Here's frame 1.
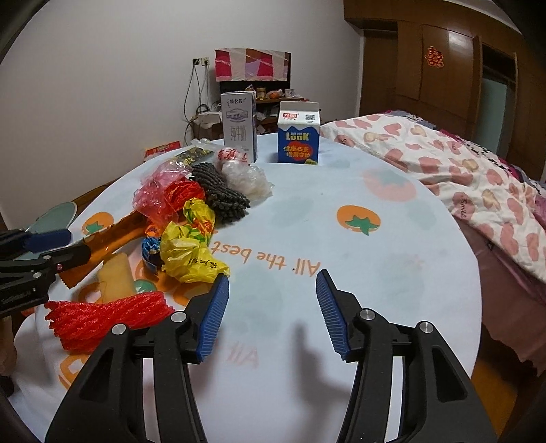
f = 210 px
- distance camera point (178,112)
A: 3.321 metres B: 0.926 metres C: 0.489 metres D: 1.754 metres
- D: 1.754 metres
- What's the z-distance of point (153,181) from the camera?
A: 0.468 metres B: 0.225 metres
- B: 0.225 metres
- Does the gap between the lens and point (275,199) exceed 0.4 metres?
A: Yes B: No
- B: No
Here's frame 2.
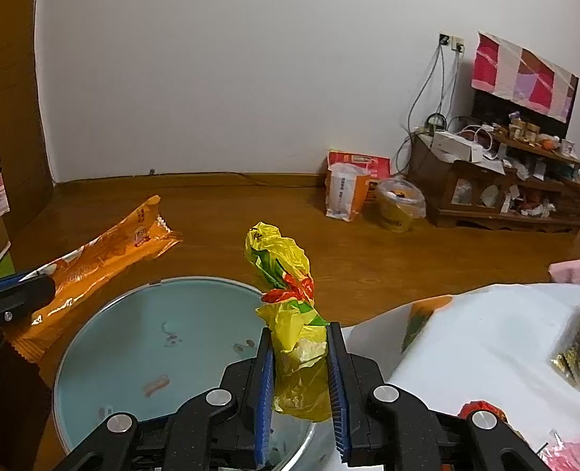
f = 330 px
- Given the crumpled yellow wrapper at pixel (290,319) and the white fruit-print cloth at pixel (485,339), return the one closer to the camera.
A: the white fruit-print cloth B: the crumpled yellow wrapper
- B: the crumpled yellow wrapper
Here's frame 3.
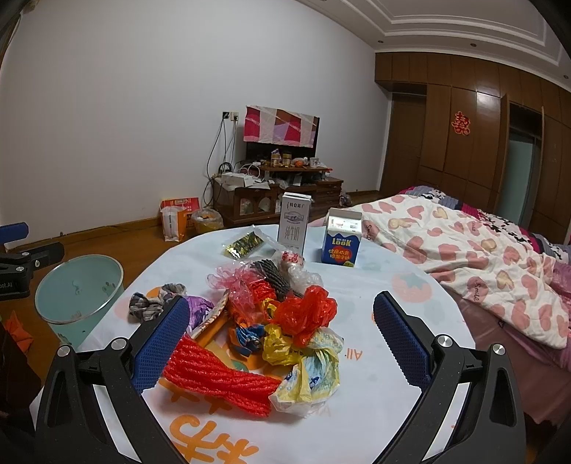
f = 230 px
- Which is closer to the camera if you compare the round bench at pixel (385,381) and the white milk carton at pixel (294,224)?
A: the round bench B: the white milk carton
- A: the round bench
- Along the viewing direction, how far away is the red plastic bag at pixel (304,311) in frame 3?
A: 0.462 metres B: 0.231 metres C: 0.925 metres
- B: 0.231 metres
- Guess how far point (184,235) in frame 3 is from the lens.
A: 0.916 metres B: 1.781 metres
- B: 1.781 metres
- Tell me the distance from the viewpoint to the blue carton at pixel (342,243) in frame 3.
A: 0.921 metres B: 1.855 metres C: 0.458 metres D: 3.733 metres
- C: 0.458 metres
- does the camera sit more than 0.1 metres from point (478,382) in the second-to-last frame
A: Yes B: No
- A: Yes
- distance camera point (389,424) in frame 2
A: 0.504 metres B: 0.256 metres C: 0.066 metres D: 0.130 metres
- C: 0.066 metres
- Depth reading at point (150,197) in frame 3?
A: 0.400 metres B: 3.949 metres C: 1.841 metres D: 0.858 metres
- C: 1.841 metres
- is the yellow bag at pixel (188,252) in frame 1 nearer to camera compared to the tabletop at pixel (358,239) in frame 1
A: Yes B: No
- A: Yes
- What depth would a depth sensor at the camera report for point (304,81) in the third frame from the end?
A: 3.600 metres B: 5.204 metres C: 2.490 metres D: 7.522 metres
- C: 2.490 metres
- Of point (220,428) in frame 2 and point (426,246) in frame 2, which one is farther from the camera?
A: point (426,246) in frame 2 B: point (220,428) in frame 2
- A: point (426,246) in frame 2
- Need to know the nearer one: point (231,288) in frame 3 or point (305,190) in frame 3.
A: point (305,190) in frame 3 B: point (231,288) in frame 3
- B: point (231,288) in frame 3
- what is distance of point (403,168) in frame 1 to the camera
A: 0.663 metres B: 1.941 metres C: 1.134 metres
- A: 0.663 metres
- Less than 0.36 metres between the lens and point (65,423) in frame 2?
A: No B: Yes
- B: Yes
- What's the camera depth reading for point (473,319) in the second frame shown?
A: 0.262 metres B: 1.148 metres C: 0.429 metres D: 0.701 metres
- A: 0.262 metres
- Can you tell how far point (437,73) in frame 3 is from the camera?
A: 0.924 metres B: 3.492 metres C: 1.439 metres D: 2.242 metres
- D: 2.242 metres
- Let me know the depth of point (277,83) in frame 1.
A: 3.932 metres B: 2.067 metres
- B: 2.067 metres
